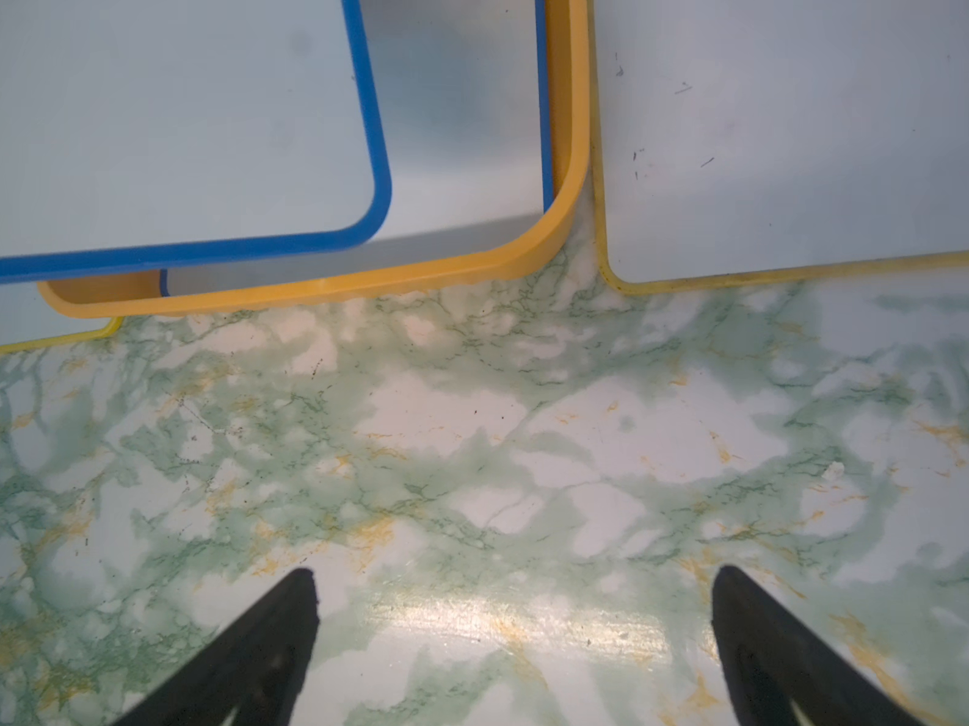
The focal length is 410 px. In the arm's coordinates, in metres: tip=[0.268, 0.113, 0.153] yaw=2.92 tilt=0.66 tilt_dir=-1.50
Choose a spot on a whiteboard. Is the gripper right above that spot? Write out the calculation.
Whiteboard: pixel (812, 130)
Going straight down, the gripper lands at: (553, 499)
Offset right in the picture ≈ 0.143 m
Offset up in the picture ≈ 0.188 m
Picture right, in the arm's axes = (cos(yaw), sin(yaw)) = (cos(2.92), sin(2.92)) = (-0.976, 0.220)
Picture up, in the arm's axes = (-sin(yaw), cos(yaw)) = (-0.220, -0.976)
Move = offset right × picture right + offset up × picture up = 0.143 × (-0.976, 0.220) + 0.188 × (-0.220, -0.976) = (-0.181, -0.152) m
Goal = tip + move = (0.268, 0.113) + (-0.181, -0.152) = (0.087, -0.039) m
Distance to move = √((-0.181)² + (-0.152)²) = 0.236 m
Lined up (within 0.02 m)? 0.236 ≥ 0.02, so no
